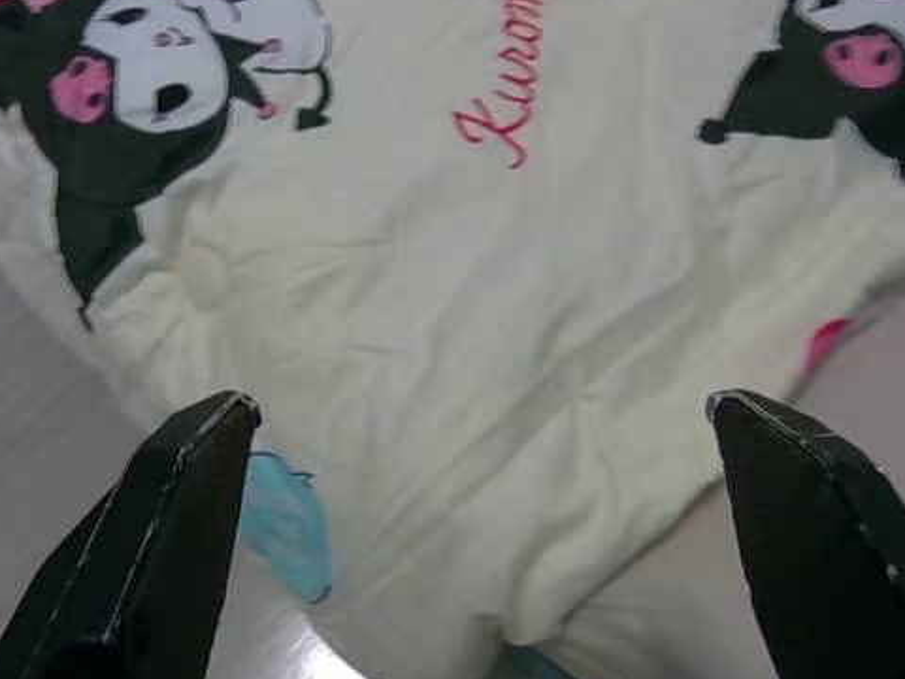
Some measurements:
The pink snout never gets reached by a sideways scan starting at the image centre if the scan goes which way, left or right? left
Compared with panning left, does panning the camera right carry more or less chance of the pink snout blocking the middle of the view? more
